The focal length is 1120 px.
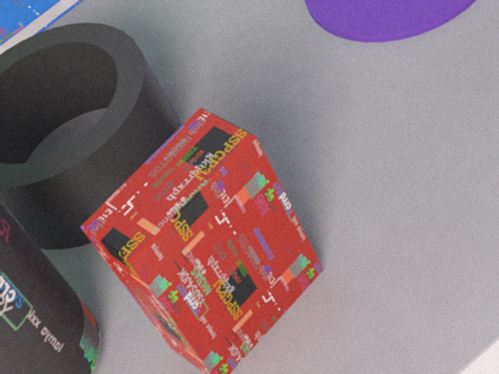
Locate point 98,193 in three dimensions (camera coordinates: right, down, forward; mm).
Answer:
(-68, 3, 500)

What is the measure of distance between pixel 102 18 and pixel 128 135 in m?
0.152

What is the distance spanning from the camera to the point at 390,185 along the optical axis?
0.481m

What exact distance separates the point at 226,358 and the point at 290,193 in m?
0.090

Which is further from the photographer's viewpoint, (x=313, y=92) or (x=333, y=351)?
(x=313, y=92)

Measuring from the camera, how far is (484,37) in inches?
20.36

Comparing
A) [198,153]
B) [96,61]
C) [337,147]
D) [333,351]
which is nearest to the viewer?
[198,153]

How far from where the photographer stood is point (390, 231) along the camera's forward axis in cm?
46.5

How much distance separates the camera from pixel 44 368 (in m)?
0.442

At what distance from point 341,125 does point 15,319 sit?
0.178 metres

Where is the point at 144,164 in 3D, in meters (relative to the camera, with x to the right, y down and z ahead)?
(-0.039, -0.008, 0.410)

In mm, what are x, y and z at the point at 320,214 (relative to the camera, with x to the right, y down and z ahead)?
(31, 12, 484)

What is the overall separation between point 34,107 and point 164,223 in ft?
0.659

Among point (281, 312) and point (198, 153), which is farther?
point (281, 312)

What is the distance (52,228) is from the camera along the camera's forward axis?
511 mm

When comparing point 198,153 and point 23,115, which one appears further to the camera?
point 23,115

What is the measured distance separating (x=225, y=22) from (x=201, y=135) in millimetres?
191

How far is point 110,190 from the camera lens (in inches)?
19.75

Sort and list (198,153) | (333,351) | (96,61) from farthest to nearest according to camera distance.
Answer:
(96,61) → (333,351) → (198,153)

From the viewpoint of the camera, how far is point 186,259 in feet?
1.318

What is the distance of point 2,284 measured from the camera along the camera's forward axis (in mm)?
412

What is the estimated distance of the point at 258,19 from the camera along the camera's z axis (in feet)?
1.904

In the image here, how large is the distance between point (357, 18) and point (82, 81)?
14.1 cm
